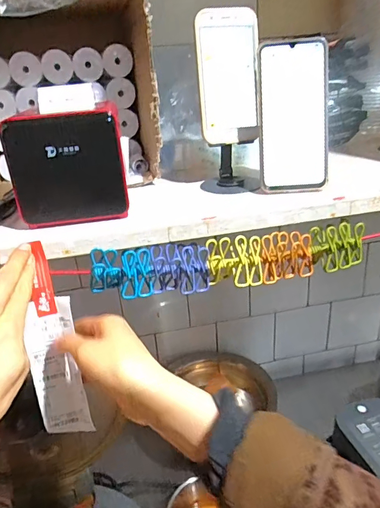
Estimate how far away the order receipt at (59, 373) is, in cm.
40.9
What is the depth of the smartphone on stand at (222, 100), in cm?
49.2
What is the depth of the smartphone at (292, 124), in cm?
46.7
